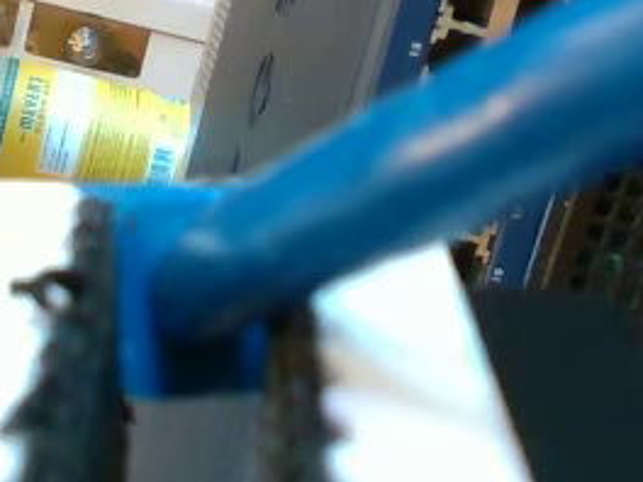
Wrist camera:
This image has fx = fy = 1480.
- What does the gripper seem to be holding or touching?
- A blue object with a rounded bar
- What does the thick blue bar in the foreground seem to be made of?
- It looks like smooth, shiny plastic.
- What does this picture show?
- A blurry close-up of a blue object with a rounded bar between dark, rough gripper jaws, with a yellow-labelled container, a grey device and racks of equipment behind it.
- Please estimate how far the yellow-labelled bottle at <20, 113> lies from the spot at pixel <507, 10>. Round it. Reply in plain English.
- The actual distance between the yellow-labelled bottle at <20, 113> and the spot at pixel <507, 10> is close to 51cm.
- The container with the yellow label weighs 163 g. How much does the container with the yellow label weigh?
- 163 g
